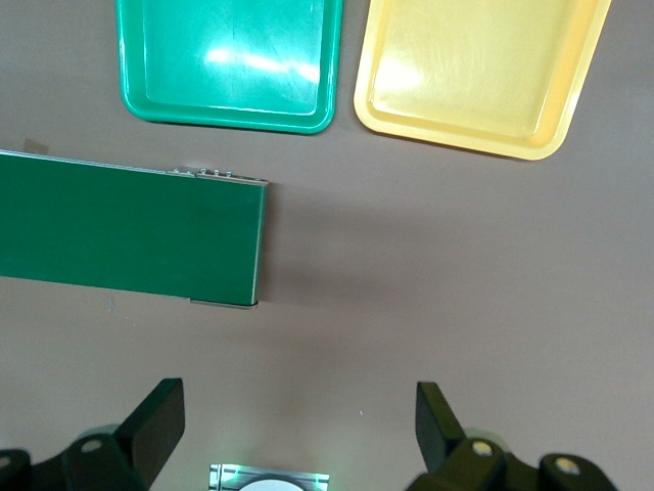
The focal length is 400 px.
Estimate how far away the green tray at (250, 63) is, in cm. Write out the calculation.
Actual size ≈ 25.3 cm
Opposite edges: (120, 66), (336, 66)
Apparent size = 336 - 120 = 216 px
Depth = focal length × actual size / apparent size = 400 × 25.3 / 216 = 46.9 cm
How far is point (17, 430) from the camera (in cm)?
62.5
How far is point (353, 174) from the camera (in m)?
0.52
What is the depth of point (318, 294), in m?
0.57
